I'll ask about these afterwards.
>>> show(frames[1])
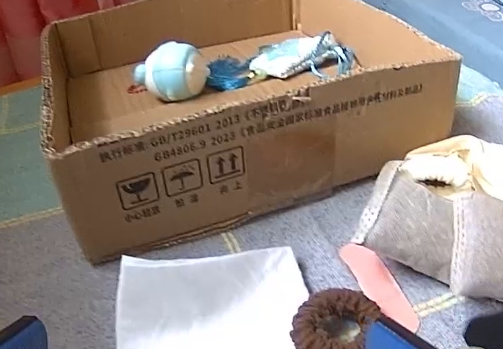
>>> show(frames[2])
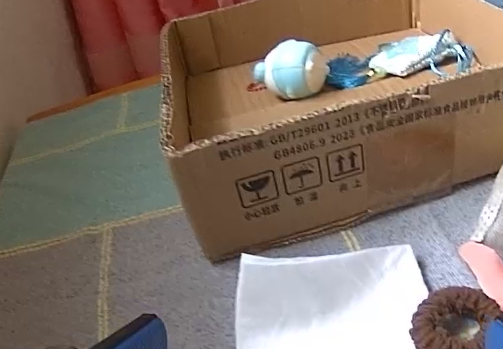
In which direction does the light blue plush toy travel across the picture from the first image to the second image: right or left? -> right
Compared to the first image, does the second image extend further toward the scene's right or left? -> left
